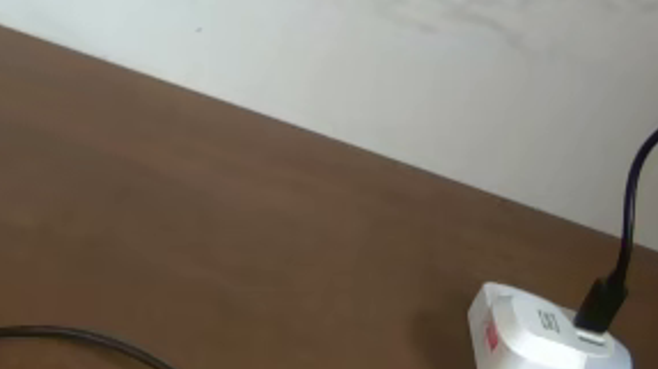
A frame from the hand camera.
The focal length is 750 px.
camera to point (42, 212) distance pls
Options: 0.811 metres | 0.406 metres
0.406 metres
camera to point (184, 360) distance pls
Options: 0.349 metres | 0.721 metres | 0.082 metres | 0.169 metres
0.349 metres
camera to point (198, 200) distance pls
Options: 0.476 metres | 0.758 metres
0.476 metres
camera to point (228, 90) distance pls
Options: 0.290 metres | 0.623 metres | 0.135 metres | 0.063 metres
0.623 metres
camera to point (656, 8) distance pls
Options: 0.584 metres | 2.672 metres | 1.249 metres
0.584 metres
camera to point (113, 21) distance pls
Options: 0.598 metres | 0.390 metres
0.598 metres
